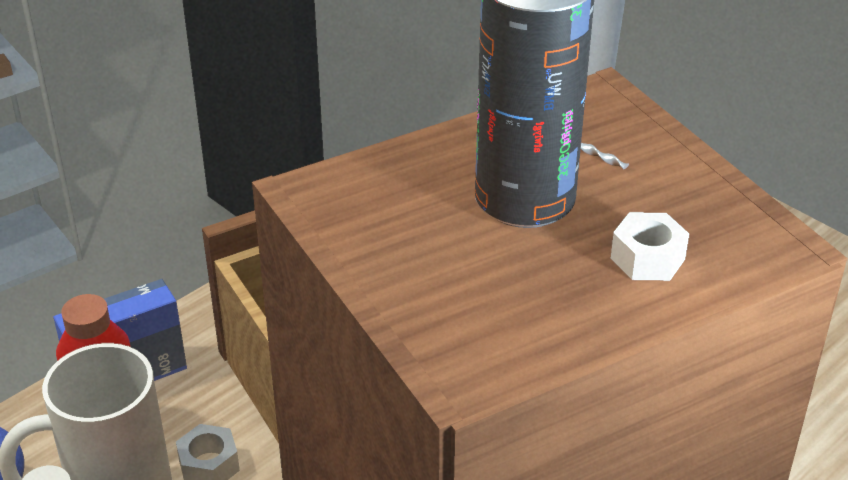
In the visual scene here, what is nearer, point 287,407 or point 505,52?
point 505,52

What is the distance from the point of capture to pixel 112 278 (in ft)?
8.242

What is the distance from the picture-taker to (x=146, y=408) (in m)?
0.836

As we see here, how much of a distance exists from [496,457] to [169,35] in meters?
2.717

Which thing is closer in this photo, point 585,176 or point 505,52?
point 505,52

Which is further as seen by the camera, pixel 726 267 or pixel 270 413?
pixel 270 413

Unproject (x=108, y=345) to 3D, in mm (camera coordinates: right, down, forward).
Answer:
(-204, 68, 864)

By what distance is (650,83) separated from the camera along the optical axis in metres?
3.026

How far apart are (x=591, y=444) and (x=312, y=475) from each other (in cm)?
22.0

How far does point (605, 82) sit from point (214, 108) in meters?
1.794

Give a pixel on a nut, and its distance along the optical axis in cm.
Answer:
(649, 246), 65.1 cm

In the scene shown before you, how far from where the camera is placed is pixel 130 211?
266.7 centimetres

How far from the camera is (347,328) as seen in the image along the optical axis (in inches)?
25.67

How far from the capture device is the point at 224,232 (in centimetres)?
92.4

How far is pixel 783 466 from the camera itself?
75.8cm

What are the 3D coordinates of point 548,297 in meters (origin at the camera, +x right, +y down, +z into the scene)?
(0.060, 0.028, 0.648)

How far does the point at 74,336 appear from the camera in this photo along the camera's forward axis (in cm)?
88.5

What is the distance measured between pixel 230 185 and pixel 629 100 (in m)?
1.893
